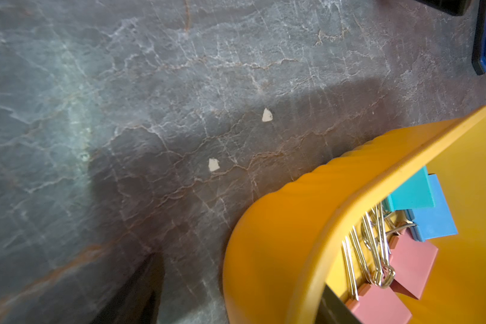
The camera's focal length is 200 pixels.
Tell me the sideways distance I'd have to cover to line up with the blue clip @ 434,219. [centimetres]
18 centimetres right
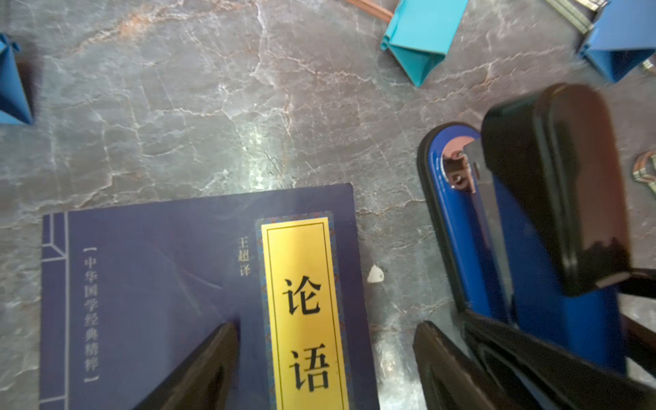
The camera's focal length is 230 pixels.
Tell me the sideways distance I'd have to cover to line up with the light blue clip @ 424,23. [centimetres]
5 centimetres right
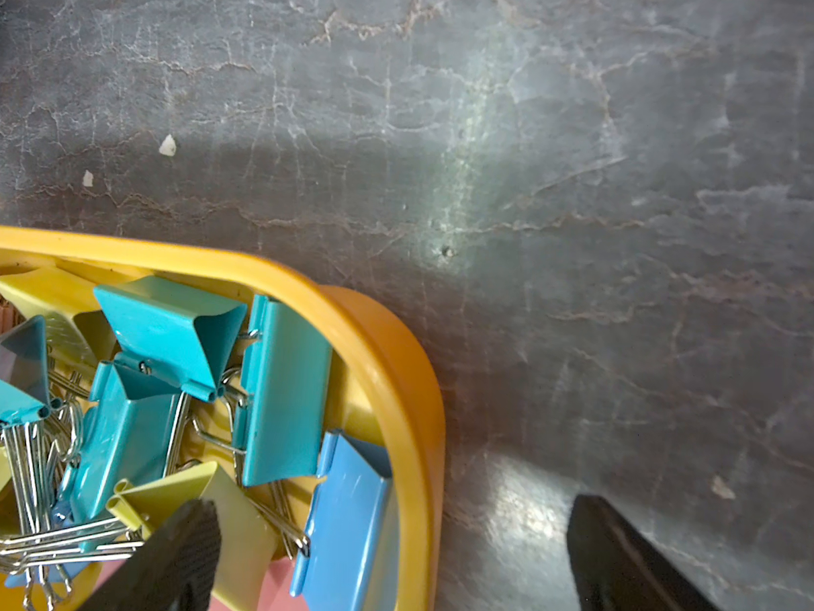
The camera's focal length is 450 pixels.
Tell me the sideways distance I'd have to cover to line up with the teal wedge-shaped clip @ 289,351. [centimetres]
3 centimetres left
